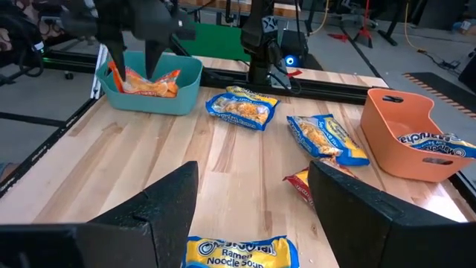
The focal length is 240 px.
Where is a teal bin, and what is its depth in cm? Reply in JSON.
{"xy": [161, 104], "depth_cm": 50.1}
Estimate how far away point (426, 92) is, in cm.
266.2
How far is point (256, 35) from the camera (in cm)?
53.0
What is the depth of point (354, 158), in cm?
43.9
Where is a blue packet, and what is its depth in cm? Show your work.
Position in the image: (436, 143)
Opposite edges: (436, 152), (439, 134)
Span in pixels = √((439 - 436)² + (152 - 134)²) = 18 px
Actual span ≈ 3.0 cm
Depth = focal length × actual span / span in pixels = 240 × 3.0 / 18 = 40.0 cm
